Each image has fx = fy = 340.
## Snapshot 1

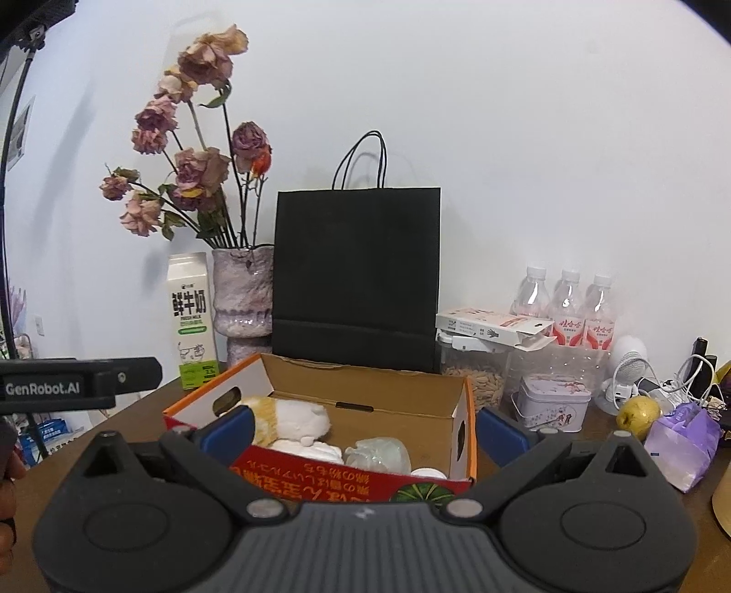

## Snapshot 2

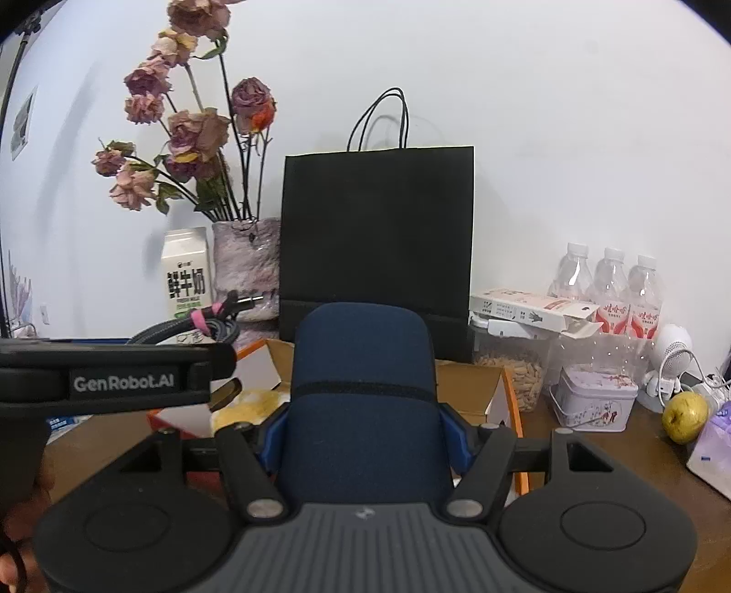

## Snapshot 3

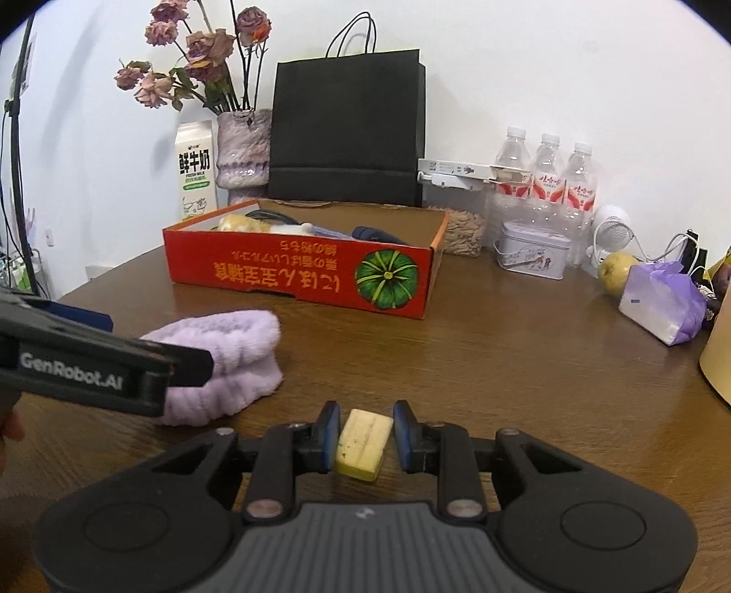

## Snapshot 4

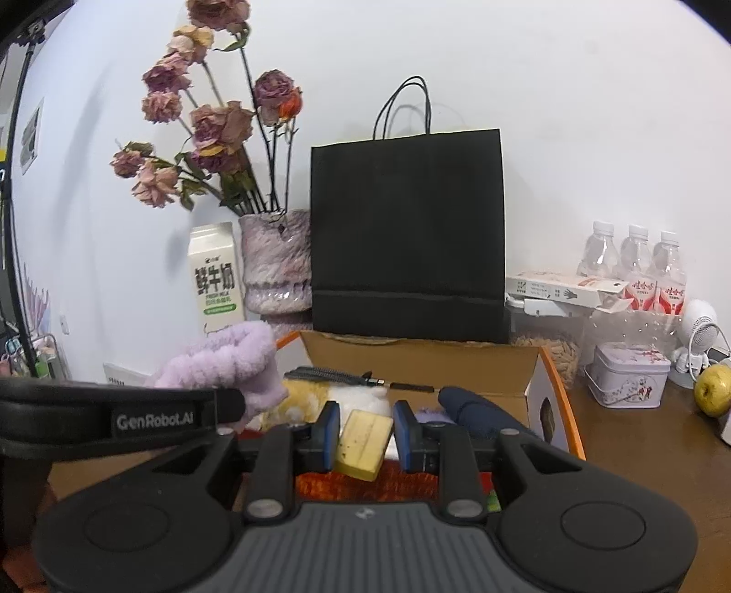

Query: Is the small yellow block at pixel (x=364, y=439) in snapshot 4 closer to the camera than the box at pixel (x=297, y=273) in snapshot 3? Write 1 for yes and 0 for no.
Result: 1
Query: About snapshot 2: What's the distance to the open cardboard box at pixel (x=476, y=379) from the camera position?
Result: 390 mm.
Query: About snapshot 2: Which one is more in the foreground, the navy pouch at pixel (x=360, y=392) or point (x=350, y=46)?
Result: The navy pouch at pixel (x=360, y=392).
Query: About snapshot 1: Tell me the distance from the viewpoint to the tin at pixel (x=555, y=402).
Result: 413 mm.
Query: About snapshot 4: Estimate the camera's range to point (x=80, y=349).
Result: 1023 mm.
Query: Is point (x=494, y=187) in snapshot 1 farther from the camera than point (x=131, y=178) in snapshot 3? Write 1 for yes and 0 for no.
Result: 0
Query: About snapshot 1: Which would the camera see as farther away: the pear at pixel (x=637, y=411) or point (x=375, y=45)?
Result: Point (x=375, y=45).
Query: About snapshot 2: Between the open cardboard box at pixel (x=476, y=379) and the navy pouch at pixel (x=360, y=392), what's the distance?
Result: 299 mm.
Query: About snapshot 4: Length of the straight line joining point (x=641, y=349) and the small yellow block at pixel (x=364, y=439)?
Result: 435 mm.
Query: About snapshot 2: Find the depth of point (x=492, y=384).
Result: 386 mm.
